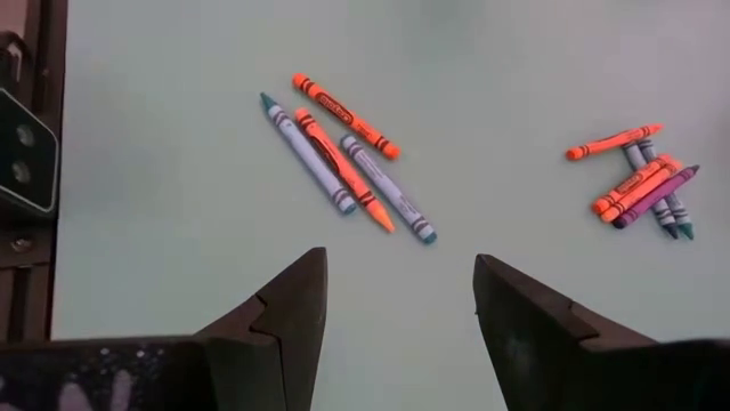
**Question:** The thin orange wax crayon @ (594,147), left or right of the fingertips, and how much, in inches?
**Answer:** Around 6.2 in to the right.

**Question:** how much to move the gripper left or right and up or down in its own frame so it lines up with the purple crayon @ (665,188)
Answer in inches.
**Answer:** To line the gripper up with the purple crayon @ (665,188) in its own frame, it should move 8.2 in to the right and 1.1 in down.

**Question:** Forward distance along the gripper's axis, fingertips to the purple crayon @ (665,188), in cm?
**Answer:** 16.4 cm or so.

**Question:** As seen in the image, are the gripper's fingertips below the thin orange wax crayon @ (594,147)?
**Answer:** Yes.

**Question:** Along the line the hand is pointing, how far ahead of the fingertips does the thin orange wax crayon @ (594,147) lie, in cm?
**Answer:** The thin orange wax crayon @ (594,147) is 17.9 cm ahead.

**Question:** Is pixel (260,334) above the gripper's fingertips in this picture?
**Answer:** No.

